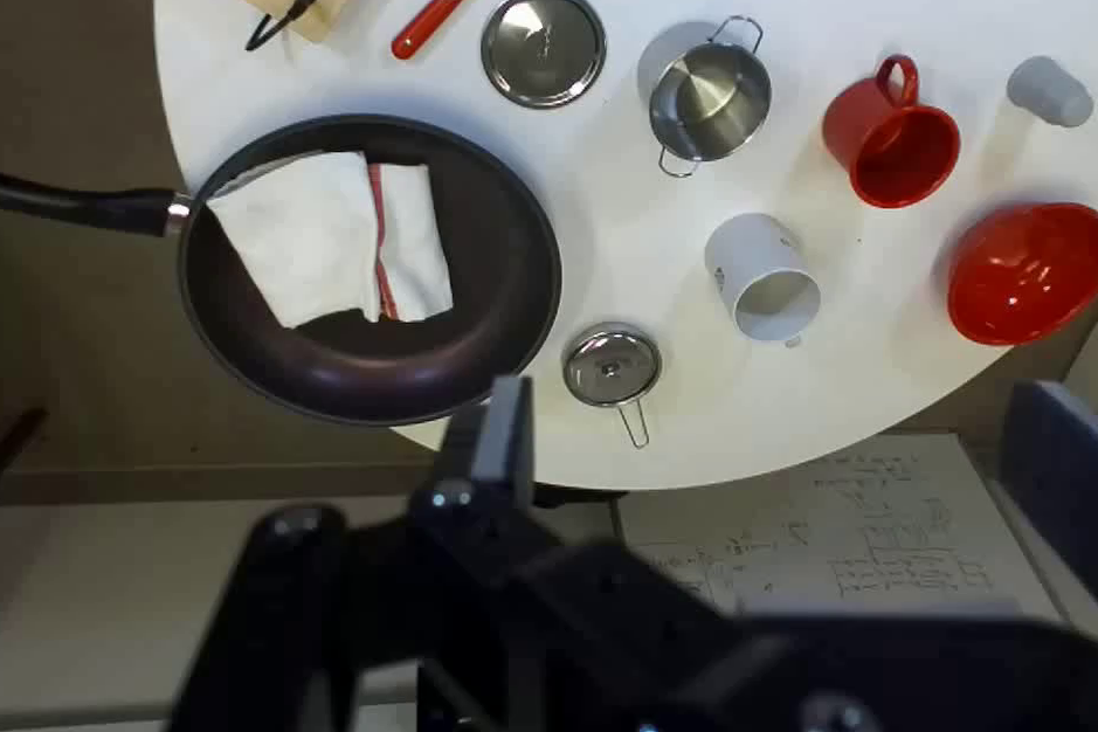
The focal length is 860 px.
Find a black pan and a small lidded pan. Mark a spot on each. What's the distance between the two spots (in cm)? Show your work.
Black pan: pixel (509, 195), depth ≈ 72.4 cm
Small lidded pan: pixel (612, 366), depth ≈ 86.8 cm
Offset in the image plane ≈ 17.7 cm
Depth offset = 86.8 - 72.4 = 14.4 cm
Total distance = √(offset in the image plane² + depth offset²) = √(17.7² + 14.4²) = 22.8 cm
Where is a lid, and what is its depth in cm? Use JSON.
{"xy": [543, 47], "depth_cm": 67.5}
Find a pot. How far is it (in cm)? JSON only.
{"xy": [713, 102], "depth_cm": 66.3}
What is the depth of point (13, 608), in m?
1.51
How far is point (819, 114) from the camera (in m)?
0.74
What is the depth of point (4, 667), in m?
1.42
